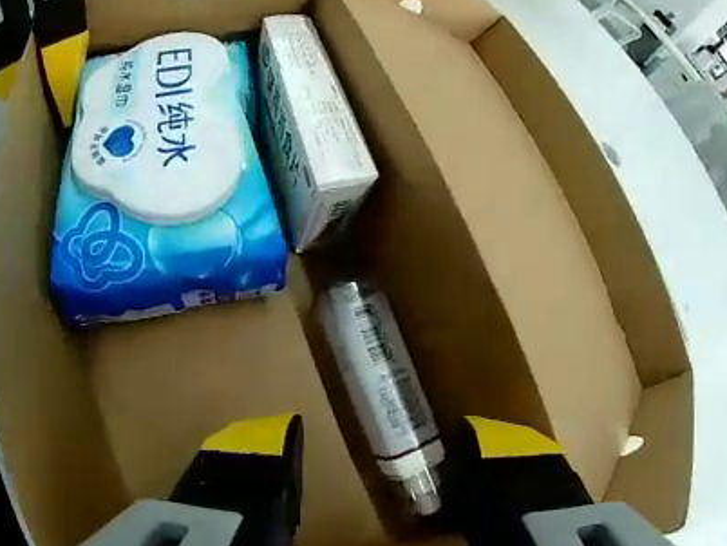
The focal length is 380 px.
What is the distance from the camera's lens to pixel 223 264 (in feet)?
0.451

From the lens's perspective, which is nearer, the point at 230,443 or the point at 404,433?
the point at 230,443

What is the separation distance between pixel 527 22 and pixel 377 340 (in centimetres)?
58.5

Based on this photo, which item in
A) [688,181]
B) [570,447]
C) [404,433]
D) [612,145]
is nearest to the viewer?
[570,447]

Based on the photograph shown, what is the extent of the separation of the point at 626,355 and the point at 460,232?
16.5cm

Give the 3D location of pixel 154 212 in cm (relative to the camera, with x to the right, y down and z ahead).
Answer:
(-7.4, -2.1, 12.0)

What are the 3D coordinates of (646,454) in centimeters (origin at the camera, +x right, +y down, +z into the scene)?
(13.1, 8.8, 12.8)

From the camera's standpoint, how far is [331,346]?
0.174 m

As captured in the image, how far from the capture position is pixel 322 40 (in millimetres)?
175

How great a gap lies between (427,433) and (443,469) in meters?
0.020

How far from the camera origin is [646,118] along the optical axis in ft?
1.770

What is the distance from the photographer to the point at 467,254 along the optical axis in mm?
127

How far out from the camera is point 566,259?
17.9cm

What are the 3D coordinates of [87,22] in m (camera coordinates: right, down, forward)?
(-0.141, -0.123, 0.123)

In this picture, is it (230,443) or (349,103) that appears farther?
(349,103)

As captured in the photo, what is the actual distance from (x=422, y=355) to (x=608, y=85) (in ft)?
2.109

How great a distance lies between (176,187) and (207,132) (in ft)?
0.091

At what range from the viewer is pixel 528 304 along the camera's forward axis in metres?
0.129

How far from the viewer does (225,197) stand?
0.433 feet

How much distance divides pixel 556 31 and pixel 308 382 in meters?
0.693

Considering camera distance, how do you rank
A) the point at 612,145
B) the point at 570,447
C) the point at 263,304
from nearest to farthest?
the point at 570,447, the point at 263,304, the point at 612,145

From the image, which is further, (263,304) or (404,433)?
(263,304)

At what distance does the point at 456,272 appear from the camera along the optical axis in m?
0.133
